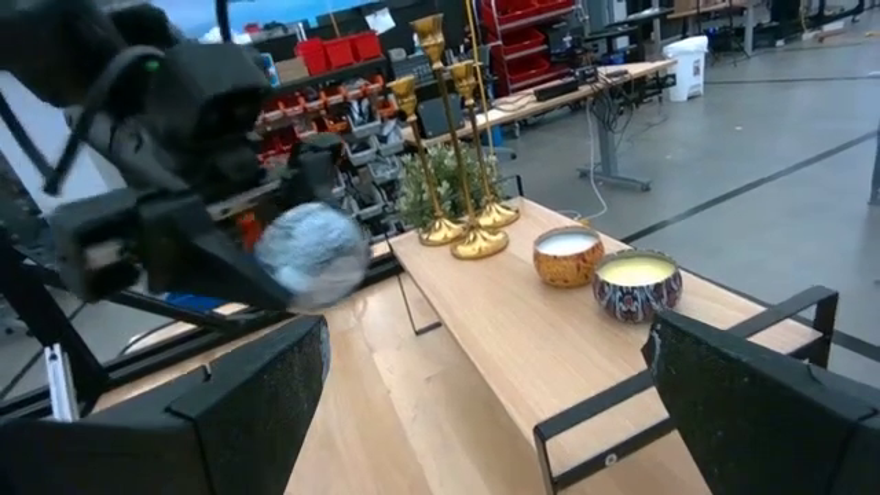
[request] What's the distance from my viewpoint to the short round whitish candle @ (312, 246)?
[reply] roughly 227 mm
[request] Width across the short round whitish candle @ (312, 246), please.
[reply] roughly 52 mm
